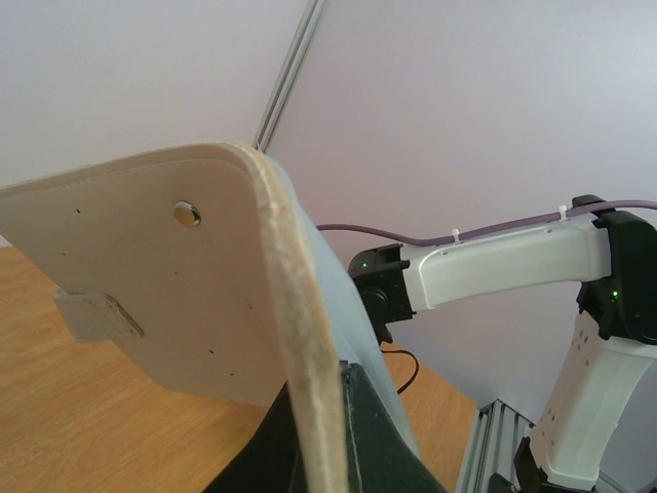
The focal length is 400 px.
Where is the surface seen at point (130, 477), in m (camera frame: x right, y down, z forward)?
(-0.193, 0.231, 0.395)

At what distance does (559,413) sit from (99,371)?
20.89 inches

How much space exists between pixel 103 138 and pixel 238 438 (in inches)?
19.09

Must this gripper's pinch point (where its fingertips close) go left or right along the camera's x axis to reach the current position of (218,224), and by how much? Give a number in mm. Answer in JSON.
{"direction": "left", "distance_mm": 32}

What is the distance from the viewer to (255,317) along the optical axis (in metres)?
0.14

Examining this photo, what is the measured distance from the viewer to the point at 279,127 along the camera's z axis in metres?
0.92

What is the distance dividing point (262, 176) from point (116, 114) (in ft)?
2.07

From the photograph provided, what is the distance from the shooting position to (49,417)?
409mm

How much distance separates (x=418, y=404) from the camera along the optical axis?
689mm

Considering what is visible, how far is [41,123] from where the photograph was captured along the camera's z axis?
53.4 cm

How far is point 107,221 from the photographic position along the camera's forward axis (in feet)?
0.43

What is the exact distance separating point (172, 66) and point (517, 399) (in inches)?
34.52

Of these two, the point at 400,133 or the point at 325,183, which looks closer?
the point at 400,133

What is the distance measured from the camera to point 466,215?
30.25 inches

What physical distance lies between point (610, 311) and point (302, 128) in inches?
27.32

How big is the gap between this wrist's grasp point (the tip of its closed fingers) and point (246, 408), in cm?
48.0

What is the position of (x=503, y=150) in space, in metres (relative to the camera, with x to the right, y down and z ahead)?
(0.320, -0.168, 0.719)

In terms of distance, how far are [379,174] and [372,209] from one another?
0.244ft

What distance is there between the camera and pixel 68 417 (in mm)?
417

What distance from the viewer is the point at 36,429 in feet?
1.29

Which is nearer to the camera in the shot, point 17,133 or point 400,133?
point 17,133

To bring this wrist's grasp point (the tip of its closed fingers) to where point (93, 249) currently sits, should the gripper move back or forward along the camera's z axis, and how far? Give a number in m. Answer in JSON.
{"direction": "forward", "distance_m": 0.047}

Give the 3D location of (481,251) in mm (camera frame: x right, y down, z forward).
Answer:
(143, 7, 366)

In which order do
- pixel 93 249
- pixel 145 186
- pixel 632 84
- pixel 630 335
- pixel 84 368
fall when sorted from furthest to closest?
1. pixel 632 84
2. pixel 84 368
3. pixel 630 335
4. pixel 93 249
5. pixel 145 186

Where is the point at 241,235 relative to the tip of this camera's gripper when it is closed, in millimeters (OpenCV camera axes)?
(-25, -36, 21)

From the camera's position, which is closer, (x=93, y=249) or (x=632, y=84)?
(x=93, y=249)

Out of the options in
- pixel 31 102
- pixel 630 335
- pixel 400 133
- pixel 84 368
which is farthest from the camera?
pixel 400 133
